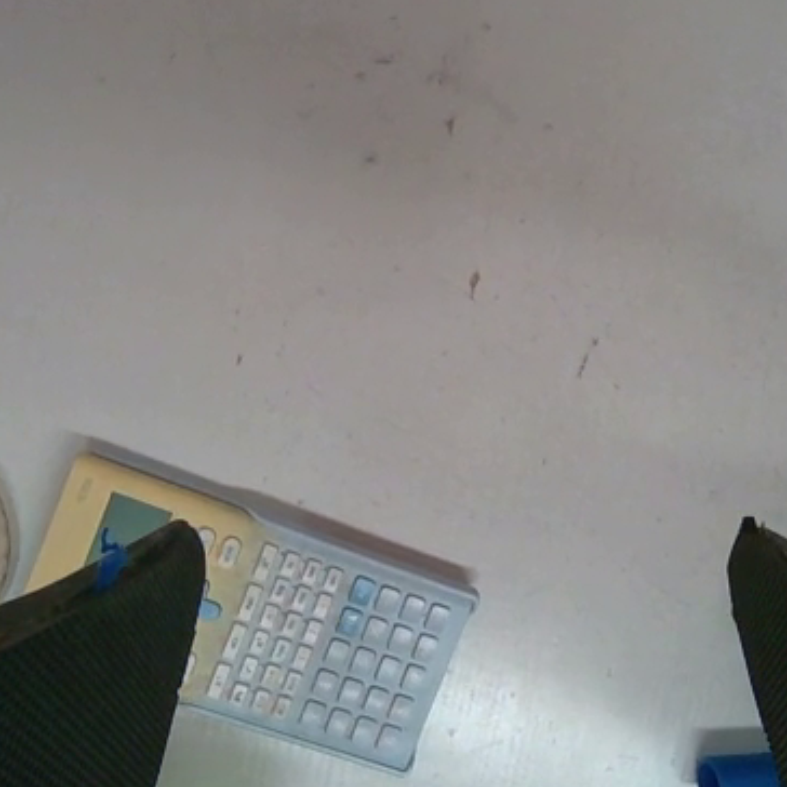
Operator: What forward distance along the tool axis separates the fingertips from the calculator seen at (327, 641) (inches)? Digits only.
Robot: 2.7
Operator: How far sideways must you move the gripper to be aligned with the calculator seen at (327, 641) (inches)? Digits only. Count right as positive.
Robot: -2.2
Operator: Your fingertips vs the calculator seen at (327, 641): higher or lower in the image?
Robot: higher
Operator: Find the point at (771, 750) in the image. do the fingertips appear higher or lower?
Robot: higher
